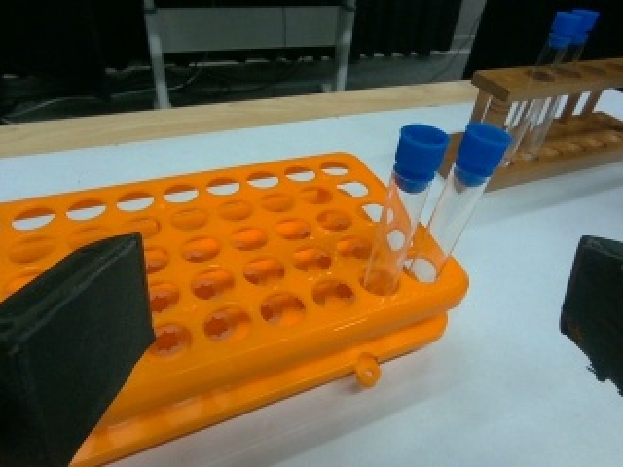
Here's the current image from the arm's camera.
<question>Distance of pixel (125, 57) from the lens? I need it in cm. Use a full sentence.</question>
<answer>Pixel (125, 57) is at a depth of 192.7 centimeters.</answer>
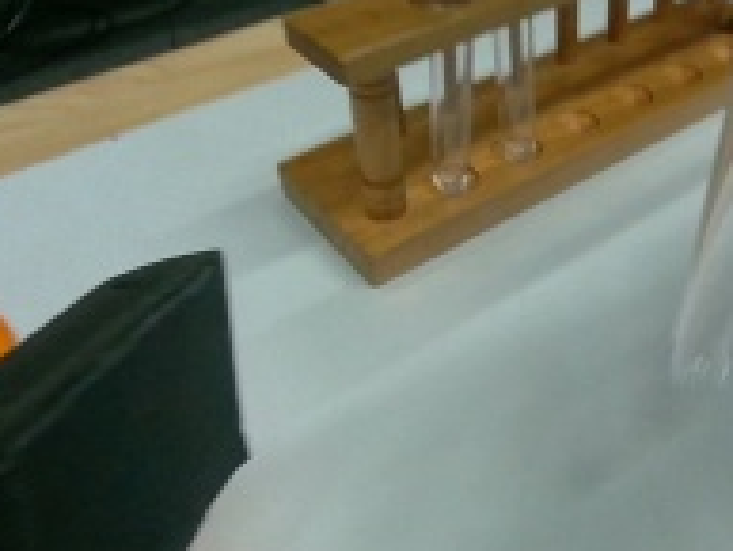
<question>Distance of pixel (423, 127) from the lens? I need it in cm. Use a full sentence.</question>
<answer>Pixel (423, 127) is at a depth of 32.8 centimeters.</answer>
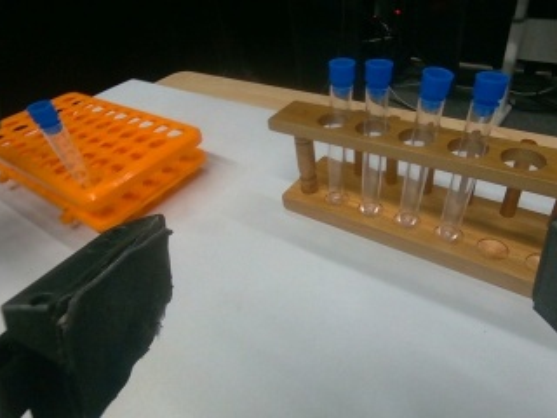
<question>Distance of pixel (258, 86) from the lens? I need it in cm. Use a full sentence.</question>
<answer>Pixel (258, 86) is at a depth of 60.5 centimeters.</answer>
